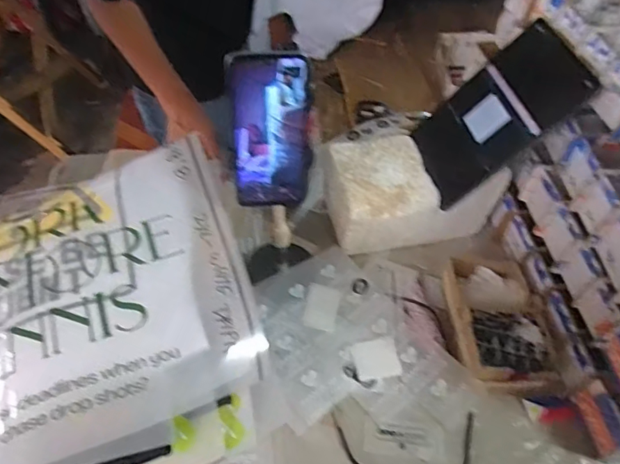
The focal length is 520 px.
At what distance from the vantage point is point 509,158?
711 mm

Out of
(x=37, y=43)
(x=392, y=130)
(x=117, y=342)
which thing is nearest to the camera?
(x=117, y=342)

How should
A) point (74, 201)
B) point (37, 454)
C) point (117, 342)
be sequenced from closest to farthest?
1. point (37, 454)
2. point (117, 342)
3. point (74, 201)

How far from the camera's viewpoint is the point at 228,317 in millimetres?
539

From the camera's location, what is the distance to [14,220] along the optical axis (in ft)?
2.020

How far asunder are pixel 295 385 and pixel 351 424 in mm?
86

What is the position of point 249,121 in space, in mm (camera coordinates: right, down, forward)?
(-61, -112, 527)

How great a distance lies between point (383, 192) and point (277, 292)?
0.209m

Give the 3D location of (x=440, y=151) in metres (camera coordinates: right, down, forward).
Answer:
(0.200, -0.125, 0.809)

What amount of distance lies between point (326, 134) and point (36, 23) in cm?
186.9

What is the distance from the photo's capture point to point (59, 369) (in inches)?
19.27

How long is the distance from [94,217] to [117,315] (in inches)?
5.07

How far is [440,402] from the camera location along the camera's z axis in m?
0.685

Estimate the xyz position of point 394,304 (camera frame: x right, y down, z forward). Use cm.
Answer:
(12.1, 10.5, 75.8)

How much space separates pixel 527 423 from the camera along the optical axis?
0.668 m

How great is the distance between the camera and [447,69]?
1124 mm

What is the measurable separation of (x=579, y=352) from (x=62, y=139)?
2.237 m

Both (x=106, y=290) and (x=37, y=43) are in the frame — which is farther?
(x=37, y=43)

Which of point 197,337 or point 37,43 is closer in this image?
point 197,337

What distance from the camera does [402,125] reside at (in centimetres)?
101.3

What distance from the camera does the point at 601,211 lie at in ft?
2.053

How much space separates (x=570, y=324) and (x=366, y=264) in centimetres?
29.0

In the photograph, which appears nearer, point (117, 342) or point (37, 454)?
point (37, 454)
